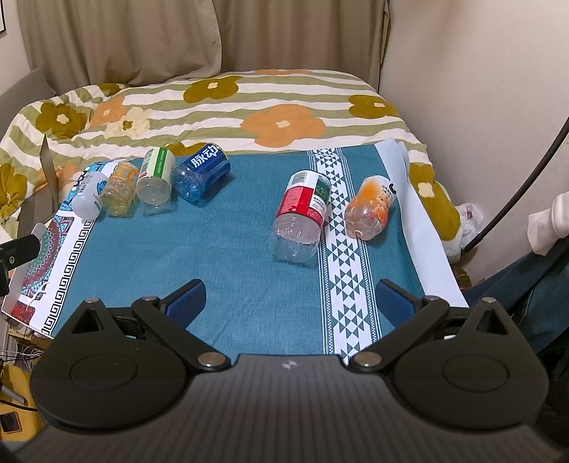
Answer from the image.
The distance from the camera to the orange cup located at [371, 206] is 13.3 inches.
The depth of pixel [476, 272] is 29.1 inches.
The range from the camera to the red-labelled cup located at [302, 212] is 12.9 inches.
Between pixel [454, 267] and pixel [361, 50], the one that comes first in depth is pixel [454, 267].
